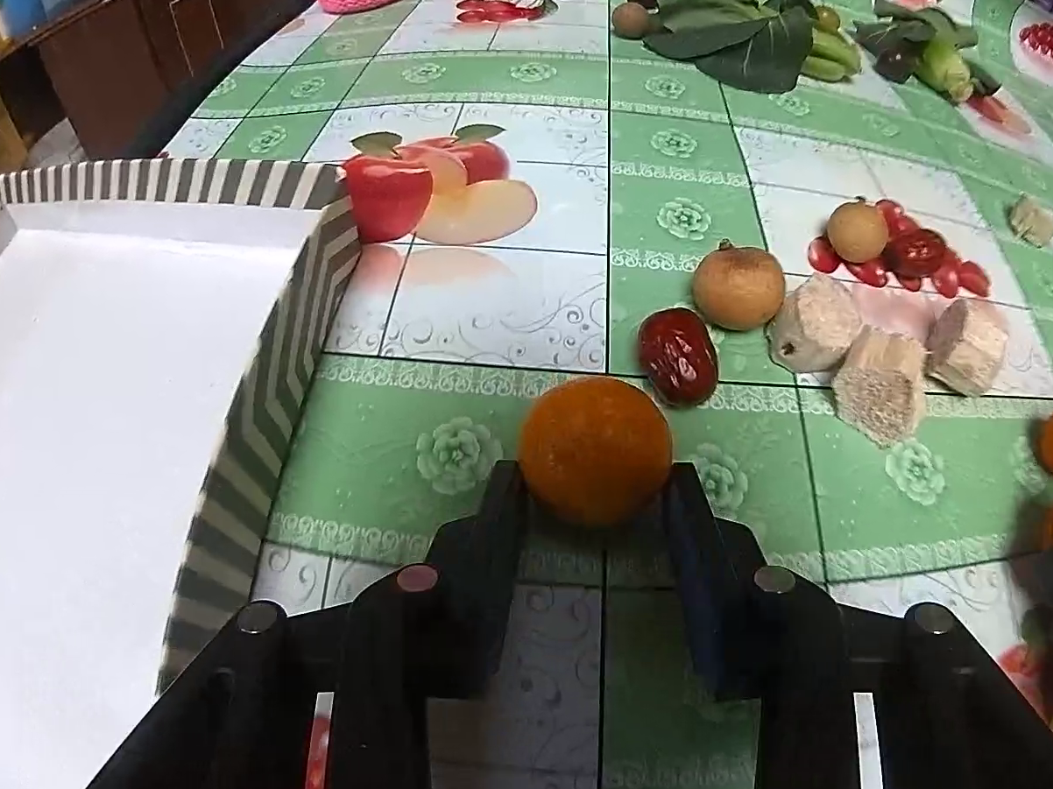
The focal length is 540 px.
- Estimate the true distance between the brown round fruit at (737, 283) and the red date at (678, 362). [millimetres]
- about 30 mm
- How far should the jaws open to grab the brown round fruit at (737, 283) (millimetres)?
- about 27 mm
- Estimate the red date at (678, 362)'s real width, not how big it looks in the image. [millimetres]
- about 20 mm
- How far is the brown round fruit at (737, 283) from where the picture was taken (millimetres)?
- about 150 mm
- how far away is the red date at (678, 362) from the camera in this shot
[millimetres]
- about 142 mm
